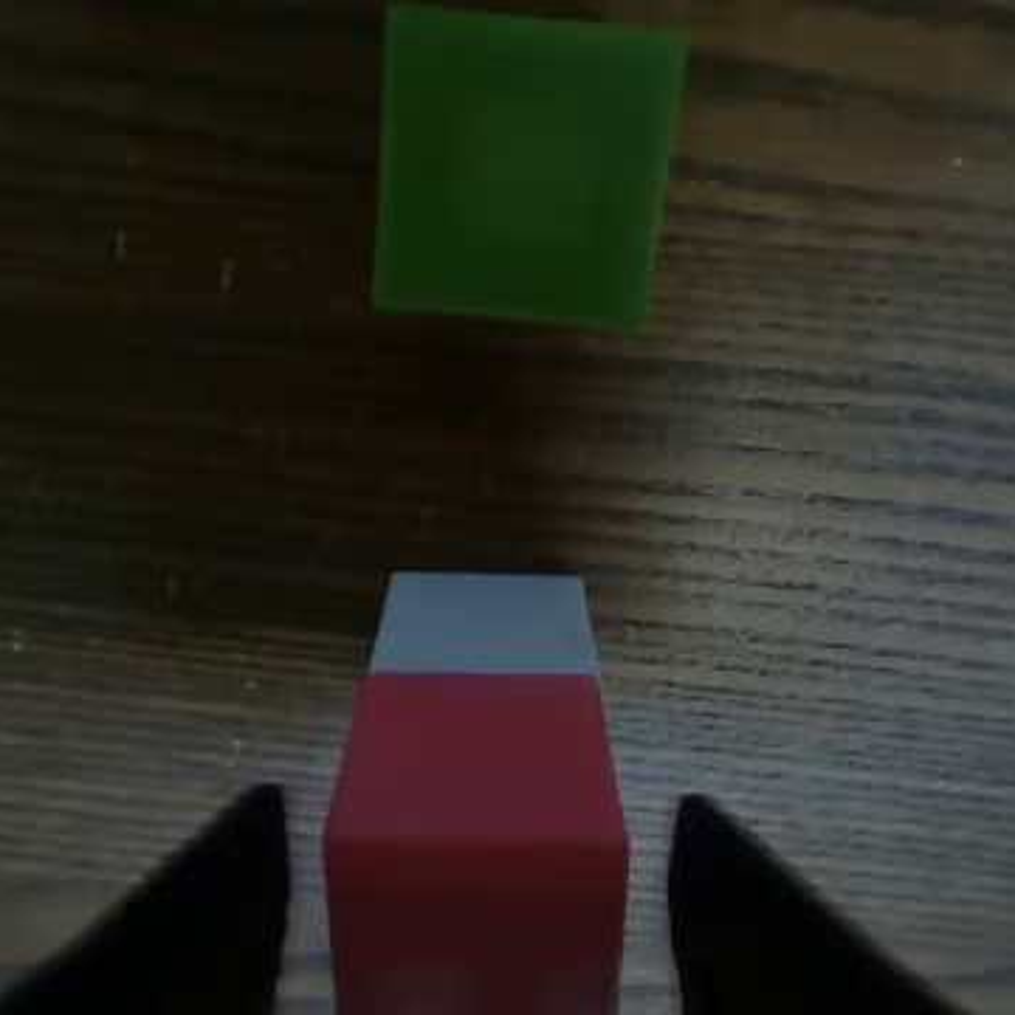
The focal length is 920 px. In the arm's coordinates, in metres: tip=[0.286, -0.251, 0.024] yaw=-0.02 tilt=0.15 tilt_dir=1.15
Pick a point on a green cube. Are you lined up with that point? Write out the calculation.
Green cube: pixel (528, 102)
Going straight down, the gripper lands at: (470, 847)
Gap right in the image ≈ 0.006 m
Gap up in the image ≈ 0.072 m
Image right, in the arm's axes = (cos(yaw), sin(yaw)) = (cos(-0.02), sin(-0.02)) = (1.000, -0.020)
Image up, in the arm's axes = (-sin(yaw), cos(yaw)) = (0.020, 1.000)
Move = gap right × image right + gap up × image up = 0.006 × (1.000, -0.020) + 0.072 × (0.020, 1.000) = (0.007, 0.072) m
Target = tip + move = (0.286, -0.251) + (0.007, 0.072) = (0.293, -0.179) m
Length of the move = √(0.007² + 0.072²) = 0.072 m
Lined up (within 0.02 m)? 0.072 ≥ 0.02, so no
